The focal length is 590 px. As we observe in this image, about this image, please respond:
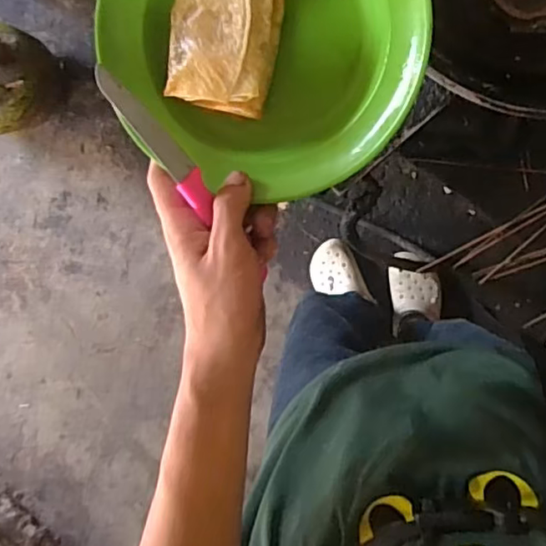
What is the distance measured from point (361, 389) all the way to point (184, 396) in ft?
0.730

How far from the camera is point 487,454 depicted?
0.412 meters

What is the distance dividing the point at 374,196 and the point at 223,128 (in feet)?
1.590

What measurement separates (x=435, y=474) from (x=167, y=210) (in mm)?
245

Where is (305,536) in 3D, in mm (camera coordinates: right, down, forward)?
(25, 174, 440)

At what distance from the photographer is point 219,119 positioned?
406mm

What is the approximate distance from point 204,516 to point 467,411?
20.3cm

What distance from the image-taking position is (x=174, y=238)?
1.249 feet

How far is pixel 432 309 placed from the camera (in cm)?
140.5

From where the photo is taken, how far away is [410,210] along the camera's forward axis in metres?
1.445

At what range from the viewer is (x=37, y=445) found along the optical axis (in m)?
1.747

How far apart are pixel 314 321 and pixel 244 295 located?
1.603ft

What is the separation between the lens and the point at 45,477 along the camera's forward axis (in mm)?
1728

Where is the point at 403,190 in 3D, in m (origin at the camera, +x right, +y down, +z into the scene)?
(0.328, -0.210, 1.440)

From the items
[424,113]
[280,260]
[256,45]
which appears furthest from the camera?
[280,260]

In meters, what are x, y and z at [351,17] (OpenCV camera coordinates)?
(0.053, -0.173, 0.373)

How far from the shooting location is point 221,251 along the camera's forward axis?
359 mm

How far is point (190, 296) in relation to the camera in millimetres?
370

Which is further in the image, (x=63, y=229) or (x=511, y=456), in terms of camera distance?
(x=63, y=229)

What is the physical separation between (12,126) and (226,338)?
1379mm

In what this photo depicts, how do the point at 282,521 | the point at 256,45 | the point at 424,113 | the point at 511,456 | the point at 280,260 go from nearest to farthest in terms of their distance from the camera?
the point at 256,45 → the point at 511,456 → the point at 282,521 → the point at 424,113 → the point at 280,260

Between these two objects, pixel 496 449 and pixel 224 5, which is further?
pixel 496 449

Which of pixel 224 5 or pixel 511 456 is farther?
pixel 511 456
